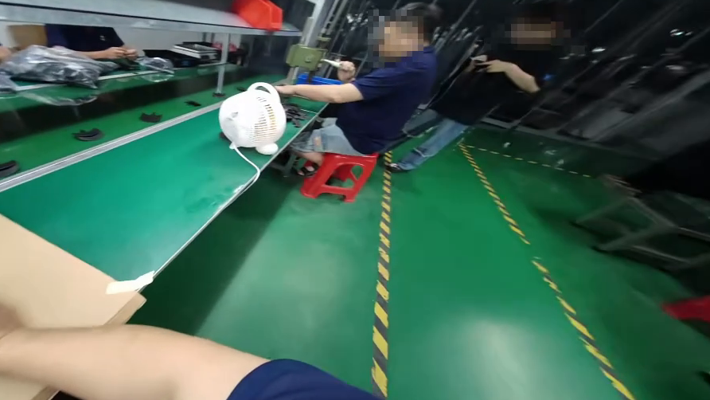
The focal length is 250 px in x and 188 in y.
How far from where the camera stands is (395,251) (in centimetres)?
189.5

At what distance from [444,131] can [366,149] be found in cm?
100.5

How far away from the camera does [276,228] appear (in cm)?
137.0

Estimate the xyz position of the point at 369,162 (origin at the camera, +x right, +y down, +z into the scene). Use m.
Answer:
(0.076, -0.319, 1.815)

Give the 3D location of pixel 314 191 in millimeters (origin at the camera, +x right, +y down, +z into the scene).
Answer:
(-270, -73, 1797)

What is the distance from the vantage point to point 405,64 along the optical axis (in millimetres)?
1264

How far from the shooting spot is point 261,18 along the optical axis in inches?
38.05

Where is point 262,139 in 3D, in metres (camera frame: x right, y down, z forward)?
(-0.249, -0.232, 0.682)

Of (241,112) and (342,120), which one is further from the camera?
(342,120)

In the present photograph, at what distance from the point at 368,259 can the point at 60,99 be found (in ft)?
6.304

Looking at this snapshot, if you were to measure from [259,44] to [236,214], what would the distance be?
506.3 centimetres

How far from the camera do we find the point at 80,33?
84.7cm

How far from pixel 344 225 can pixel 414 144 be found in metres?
1.411

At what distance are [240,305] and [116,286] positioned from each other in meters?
0.824

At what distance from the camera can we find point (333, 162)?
1.739 meters

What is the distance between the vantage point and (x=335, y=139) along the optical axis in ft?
5.050

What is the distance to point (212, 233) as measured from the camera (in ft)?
3.091

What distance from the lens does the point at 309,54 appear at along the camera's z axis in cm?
125.4

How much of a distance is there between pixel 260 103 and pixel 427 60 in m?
0.939
